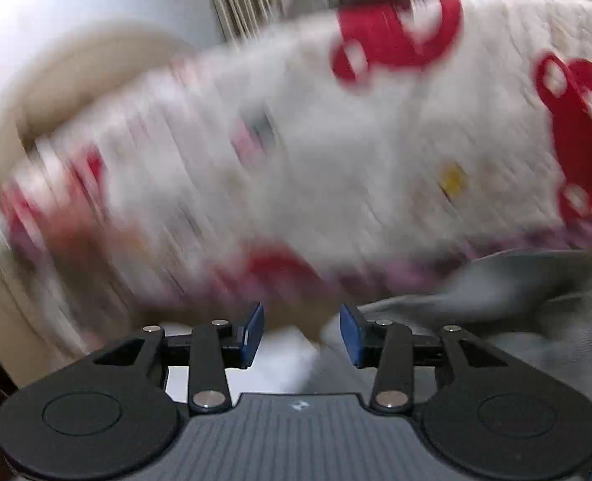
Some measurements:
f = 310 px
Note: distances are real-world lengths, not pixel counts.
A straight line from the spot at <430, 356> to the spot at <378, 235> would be 0.342 m long.
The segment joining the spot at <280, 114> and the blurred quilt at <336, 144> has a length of 0.093 m.
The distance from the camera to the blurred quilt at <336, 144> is 0.402 m.
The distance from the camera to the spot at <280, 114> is 0.419 m.
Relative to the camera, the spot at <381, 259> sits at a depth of 0.428 m.
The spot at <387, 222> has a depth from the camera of 0.410 m.
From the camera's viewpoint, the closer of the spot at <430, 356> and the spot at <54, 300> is the spot at <430, 356>.
